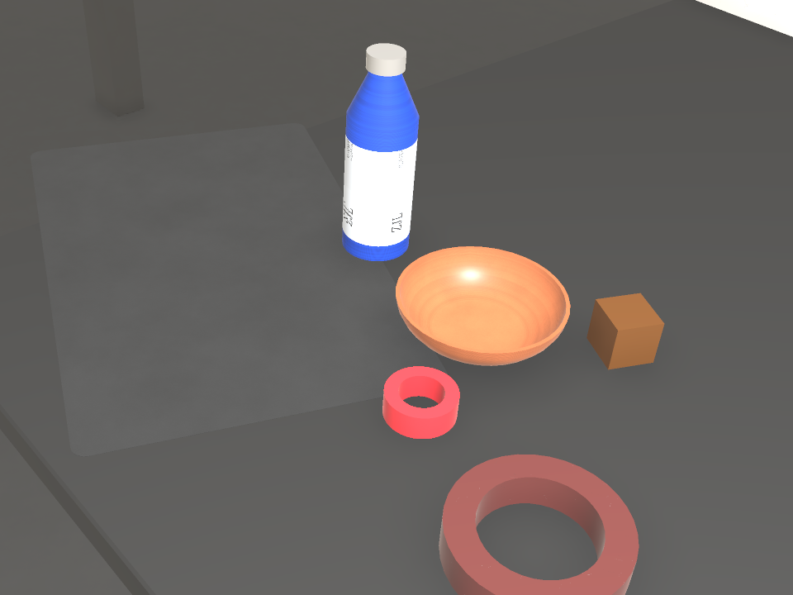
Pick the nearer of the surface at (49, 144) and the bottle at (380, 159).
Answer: bottle at (380, 159)
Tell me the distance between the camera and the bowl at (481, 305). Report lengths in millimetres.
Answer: 779
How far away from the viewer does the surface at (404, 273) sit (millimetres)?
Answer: 753
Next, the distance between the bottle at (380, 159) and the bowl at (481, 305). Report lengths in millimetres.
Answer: 138
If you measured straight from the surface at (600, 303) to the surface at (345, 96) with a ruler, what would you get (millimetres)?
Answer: 2012
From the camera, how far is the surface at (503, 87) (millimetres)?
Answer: 1103
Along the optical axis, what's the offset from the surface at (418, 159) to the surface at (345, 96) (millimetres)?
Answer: 1689
